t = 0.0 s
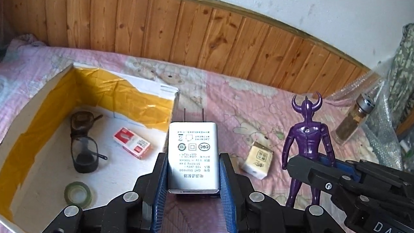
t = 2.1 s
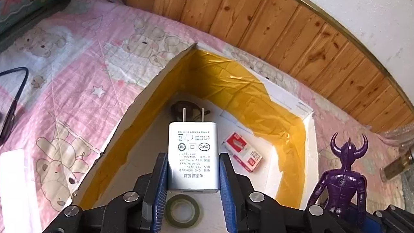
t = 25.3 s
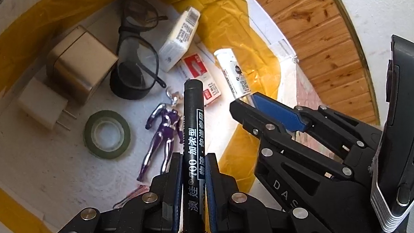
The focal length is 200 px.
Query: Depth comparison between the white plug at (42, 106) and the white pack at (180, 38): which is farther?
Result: the white pack
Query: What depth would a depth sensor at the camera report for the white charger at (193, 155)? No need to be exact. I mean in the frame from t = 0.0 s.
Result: 11 centimeters
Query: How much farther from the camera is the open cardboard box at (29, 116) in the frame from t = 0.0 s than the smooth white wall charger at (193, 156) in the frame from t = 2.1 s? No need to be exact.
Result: 13 centimeters
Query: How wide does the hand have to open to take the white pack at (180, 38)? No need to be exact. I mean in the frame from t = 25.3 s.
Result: 3 centimeters
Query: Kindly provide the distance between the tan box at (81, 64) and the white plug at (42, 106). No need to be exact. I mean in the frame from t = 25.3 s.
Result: 5 centimeters
